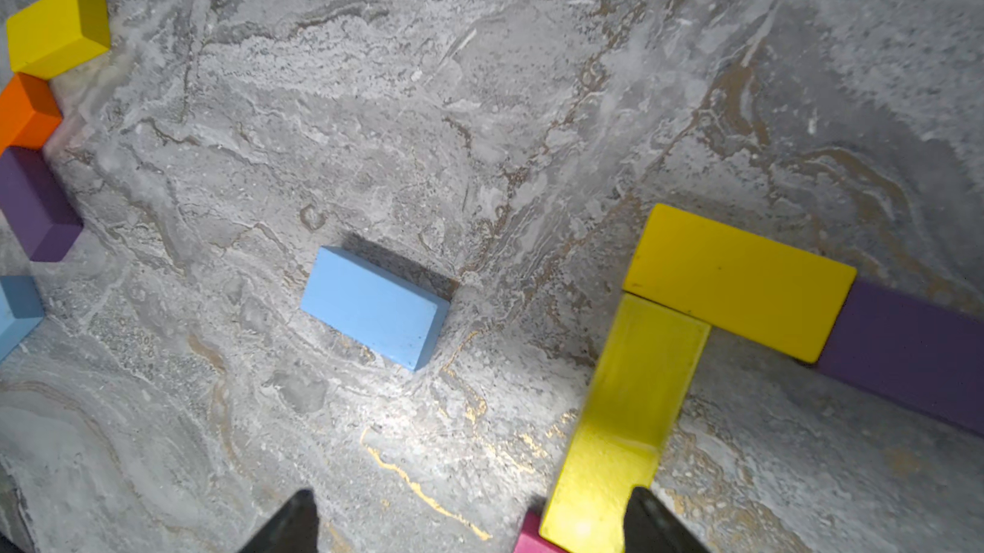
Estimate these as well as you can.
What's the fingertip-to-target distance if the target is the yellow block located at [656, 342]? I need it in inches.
Approximately 3.3 in
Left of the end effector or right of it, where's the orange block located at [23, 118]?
Left
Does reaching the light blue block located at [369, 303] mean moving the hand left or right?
Left
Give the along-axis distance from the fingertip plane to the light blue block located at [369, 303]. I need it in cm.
Approximately 8.5 cm
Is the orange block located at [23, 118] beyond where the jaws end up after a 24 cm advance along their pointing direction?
No
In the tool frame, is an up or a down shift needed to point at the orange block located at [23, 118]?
Up
